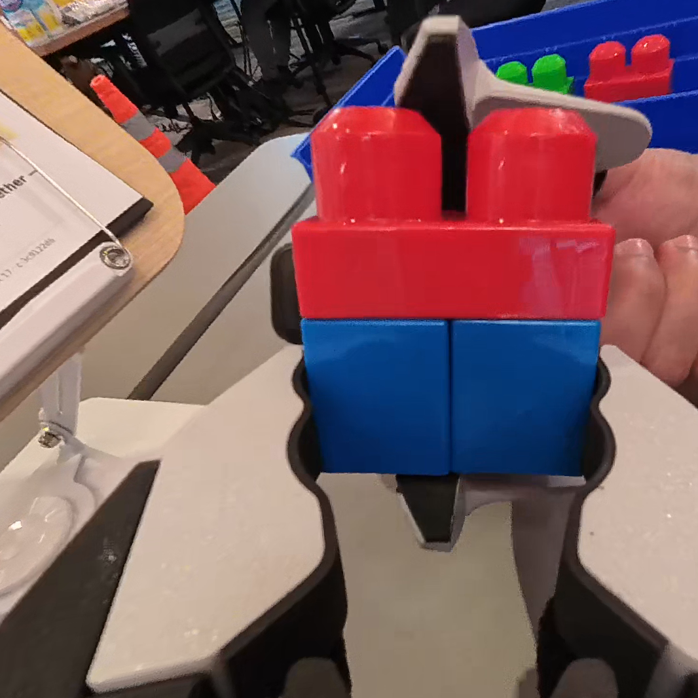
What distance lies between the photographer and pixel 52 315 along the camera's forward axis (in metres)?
0.246

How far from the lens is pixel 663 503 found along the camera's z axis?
7.0cm

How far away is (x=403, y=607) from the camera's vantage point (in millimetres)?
223

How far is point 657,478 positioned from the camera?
7.5 cm

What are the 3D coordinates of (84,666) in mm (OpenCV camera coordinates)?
(-28, 36, 65)

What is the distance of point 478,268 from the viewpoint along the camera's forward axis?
10.0cm

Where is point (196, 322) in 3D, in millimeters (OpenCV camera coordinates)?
(-117, -18, 487)

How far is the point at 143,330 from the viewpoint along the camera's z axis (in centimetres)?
51.0

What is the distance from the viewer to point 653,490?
2.87 inches

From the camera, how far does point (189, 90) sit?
286.1 cm

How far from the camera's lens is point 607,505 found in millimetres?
72
